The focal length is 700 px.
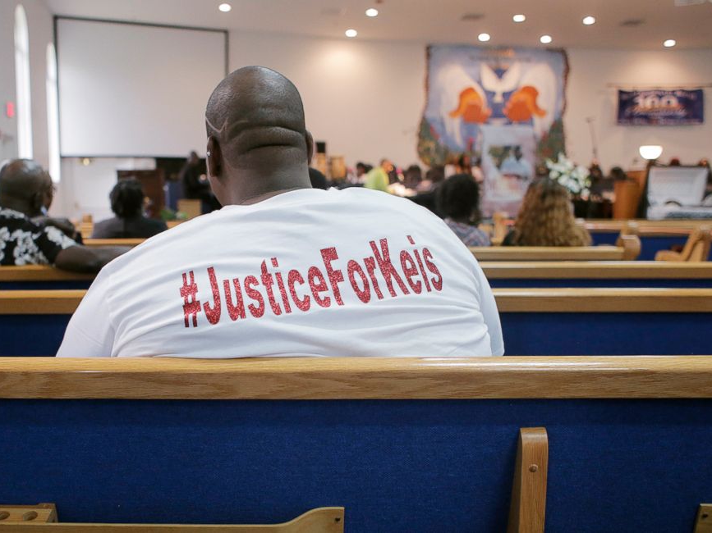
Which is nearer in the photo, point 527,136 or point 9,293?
point 9,293

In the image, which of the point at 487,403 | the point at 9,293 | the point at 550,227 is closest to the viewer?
the point at 487,403

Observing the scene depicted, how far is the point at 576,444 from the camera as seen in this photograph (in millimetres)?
822

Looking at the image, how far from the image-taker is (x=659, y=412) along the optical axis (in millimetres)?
816

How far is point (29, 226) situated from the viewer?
2357 mm

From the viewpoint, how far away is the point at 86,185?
1134cm

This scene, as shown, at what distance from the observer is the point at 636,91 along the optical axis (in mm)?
12788

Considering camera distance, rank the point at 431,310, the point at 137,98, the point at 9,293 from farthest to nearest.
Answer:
1. the point at 137,98
2. the point at 9,293
3. the point at 431,310

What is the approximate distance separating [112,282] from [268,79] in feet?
1.48

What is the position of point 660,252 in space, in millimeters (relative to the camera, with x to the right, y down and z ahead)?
(1854, -87, 4227)

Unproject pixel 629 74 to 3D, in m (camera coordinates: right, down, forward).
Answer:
(5.05, -3.56, 12.84)

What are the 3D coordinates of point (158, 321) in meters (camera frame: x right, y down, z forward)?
(-0.27, 0.07, 0.94)

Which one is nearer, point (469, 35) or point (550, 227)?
point (550, 227)

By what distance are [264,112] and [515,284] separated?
4.02ft

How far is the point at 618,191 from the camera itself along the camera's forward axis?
6.80 m

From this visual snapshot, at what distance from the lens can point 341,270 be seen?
99cm

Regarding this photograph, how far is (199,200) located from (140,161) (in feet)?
13.4

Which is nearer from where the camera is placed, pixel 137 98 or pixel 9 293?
pixel 9 293

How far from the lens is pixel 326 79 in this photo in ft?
39.9

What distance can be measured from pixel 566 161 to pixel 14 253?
5713 millimetres

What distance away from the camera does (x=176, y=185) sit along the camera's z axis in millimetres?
10519

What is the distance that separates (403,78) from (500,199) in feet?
9.24

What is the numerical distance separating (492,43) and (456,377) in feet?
41.3
